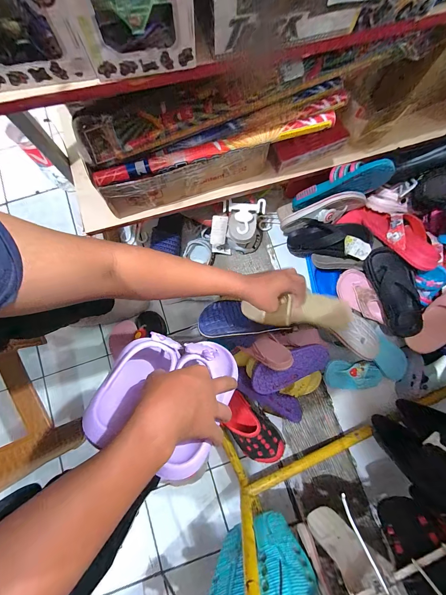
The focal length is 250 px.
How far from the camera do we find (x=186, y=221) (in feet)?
2.581

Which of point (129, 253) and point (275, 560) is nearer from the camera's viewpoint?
point (129, 253)

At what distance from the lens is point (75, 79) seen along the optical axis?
0.285m

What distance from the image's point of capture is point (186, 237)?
0.813 metres

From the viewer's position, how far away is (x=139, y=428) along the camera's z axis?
23.1 cm

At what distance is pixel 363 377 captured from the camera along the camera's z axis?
0.630 m

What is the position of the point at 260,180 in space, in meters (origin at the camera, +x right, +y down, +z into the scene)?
(0.091, -0.282, 0.597)

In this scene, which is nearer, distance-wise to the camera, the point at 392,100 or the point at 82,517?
the point at 82,517

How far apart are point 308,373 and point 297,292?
0.778ft

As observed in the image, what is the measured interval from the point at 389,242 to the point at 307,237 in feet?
0.646

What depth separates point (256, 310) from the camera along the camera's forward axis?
1.805 feet

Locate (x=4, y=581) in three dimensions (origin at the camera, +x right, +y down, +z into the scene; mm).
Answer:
(-151, 196, 173)

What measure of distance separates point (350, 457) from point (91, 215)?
0.930m

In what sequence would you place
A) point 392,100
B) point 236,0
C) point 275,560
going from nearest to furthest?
point 236,0 < point 275,560 < point 392,100

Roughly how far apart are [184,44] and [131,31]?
55 mm

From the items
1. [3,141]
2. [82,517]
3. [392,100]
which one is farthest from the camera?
[3,141]

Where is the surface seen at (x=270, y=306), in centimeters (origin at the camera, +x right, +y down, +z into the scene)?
(9.5, 1.8, 49.5)

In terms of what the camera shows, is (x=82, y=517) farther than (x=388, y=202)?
No

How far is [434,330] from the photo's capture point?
1.890ft

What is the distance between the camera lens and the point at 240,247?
2.460 ft

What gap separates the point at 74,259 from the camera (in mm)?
286

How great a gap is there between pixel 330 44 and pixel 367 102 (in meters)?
0.314

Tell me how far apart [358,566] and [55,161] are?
3.175 feet
